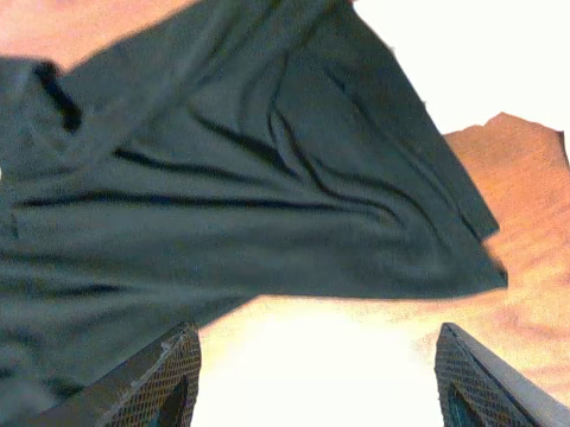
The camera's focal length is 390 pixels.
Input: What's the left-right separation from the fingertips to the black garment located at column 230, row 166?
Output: left: 8.0cm
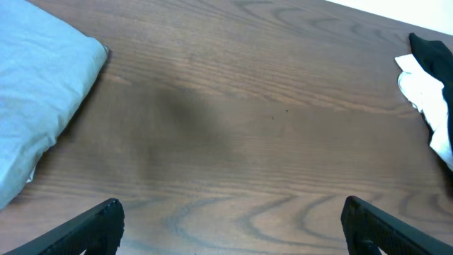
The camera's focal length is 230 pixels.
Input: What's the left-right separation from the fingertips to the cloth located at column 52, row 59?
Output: left: 23.0cm
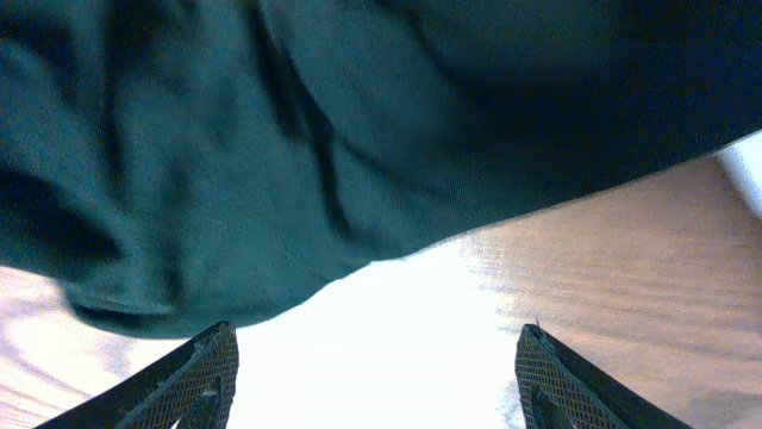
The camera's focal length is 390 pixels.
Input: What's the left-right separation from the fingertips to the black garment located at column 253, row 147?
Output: left: 5.7cm
